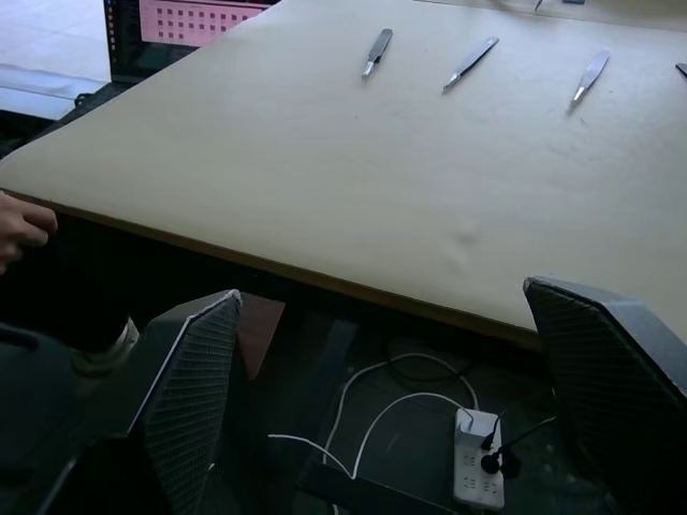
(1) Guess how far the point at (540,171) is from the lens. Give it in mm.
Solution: around 216 mm
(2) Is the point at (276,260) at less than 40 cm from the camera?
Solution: yes
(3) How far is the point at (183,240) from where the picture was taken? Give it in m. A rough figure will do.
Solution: around 0.18 m
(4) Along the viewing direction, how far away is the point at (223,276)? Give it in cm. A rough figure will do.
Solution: around 19 cm
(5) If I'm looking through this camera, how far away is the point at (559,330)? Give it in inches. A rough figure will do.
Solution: around 3 in
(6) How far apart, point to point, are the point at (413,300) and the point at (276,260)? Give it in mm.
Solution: around 57 mm
